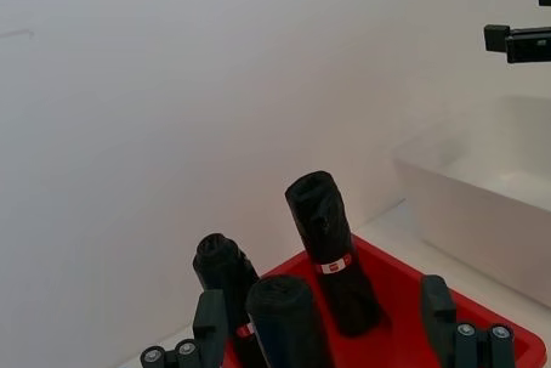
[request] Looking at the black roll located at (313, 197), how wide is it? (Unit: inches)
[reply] 1.5 in
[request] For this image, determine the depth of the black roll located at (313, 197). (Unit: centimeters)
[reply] 39.3 cm
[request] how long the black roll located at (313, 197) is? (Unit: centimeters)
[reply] 15.7 cm
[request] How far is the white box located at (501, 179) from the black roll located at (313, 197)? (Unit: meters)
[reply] 0.342 m
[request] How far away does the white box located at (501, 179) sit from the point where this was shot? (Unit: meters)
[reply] 0.625 m
